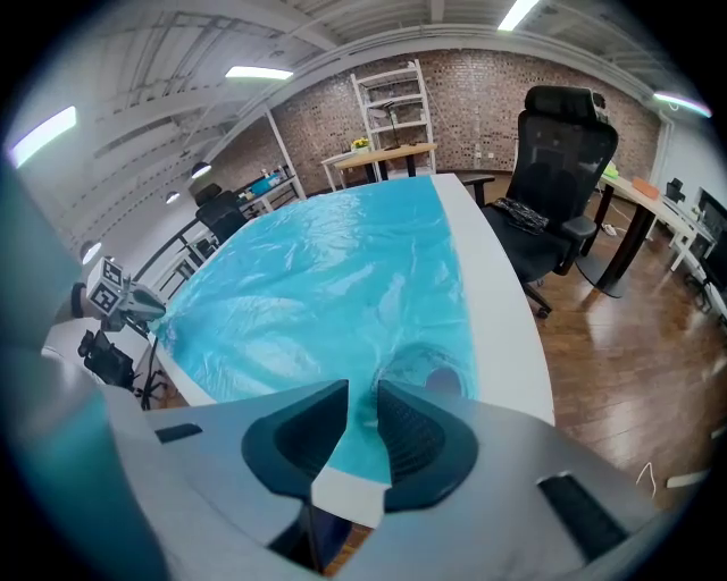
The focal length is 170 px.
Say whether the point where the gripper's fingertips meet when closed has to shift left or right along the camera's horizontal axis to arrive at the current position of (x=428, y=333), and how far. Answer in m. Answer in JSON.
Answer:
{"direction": "right", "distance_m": 0.055}

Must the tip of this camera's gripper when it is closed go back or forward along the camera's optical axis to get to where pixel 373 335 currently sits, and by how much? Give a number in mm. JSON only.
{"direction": "forward", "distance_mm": 31}

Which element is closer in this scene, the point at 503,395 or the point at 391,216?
the point at 503,395

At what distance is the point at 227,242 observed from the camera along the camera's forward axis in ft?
1.755

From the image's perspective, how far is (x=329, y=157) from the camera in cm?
311.6

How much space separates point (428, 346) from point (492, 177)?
41.89 inches

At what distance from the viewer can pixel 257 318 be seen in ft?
0.629

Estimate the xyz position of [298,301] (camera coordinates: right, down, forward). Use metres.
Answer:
(-0.079, 0.008, 0.193)

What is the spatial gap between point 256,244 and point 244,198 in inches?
109.56

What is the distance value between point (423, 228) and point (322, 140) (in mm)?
4233

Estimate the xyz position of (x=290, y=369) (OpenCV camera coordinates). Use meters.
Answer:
(-0.065, 0.065, 0.135)

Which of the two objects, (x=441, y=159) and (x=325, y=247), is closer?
(x=325, y=247)

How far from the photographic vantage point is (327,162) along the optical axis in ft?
8.589

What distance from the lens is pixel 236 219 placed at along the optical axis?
171.0cm

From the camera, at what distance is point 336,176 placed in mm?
3352

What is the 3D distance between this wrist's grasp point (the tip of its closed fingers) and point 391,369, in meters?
0.026

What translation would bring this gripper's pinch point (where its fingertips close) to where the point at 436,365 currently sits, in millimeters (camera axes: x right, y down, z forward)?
(55, -5, -1)

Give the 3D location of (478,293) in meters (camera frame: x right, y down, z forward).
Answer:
(0.099, -0.001, 0.134)

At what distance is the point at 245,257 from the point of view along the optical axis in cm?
34.7

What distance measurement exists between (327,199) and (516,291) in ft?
1.660

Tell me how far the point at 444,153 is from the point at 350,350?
153.26 inches

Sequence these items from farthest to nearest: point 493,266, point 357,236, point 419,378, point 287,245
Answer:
point 287,245, point 357,236, point 493,266, point 419,378

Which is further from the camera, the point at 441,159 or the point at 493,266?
the point at 441,159

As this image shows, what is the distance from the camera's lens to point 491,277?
0.141 metres

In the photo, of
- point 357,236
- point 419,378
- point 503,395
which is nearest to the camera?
point 503,395

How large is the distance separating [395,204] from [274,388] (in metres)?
0.342

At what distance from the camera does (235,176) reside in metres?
3.745
